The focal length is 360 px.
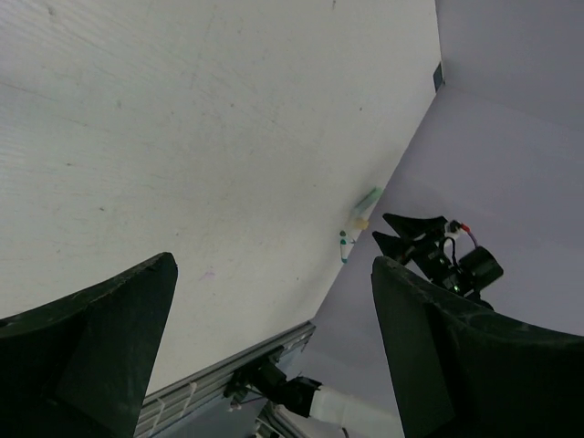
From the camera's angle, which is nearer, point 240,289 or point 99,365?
point 99,365

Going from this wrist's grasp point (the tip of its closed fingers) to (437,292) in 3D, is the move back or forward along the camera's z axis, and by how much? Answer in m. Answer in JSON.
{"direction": "back", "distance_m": 0.049}

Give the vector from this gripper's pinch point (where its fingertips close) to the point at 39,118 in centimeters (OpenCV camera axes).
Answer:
(-14.0, -7.8, 6.0)

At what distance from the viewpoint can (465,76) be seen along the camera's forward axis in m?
0.792

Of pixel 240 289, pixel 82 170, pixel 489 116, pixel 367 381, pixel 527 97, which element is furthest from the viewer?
pixel 367 381

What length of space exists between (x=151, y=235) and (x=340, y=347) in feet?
2.658

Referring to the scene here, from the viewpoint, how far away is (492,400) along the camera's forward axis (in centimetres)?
6.3

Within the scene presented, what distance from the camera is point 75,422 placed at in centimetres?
8.3

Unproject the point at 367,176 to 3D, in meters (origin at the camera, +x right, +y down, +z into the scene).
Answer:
(0.175, -0.098, 0.762)

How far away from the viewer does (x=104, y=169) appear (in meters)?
0.260

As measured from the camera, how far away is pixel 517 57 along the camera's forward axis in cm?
63.1

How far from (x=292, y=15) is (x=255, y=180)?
6.90 inches

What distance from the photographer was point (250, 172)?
1.344 ft

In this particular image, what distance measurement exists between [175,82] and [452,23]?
57.7 cm

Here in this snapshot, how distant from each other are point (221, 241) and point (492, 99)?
772 mm

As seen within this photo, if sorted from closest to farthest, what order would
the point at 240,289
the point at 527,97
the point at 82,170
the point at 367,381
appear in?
the point at 82,170 → the point at 240,289 → the point at 527,97 → the point at 367,381

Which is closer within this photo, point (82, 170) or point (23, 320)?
point (23, 320)

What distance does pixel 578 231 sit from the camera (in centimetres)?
77.7

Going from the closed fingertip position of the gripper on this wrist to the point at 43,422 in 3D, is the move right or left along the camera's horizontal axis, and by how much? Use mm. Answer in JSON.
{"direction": "left", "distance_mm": 45}

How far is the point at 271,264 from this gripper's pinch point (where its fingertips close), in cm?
44.1

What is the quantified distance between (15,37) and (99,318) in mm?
176

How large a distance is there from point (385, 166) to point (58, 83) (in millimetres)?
725

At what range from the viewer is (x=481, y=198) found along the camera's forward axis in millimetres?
862

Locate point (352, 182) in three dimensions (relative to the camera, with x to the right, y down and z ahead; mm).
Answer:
(132, -79, 703)

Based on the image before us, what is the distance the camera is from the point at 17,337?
66mm

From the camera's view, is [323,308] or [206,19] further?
[323,308]

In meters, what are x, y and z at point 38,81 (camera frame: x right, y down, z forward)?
(-0.139, -0.079, 0.200)
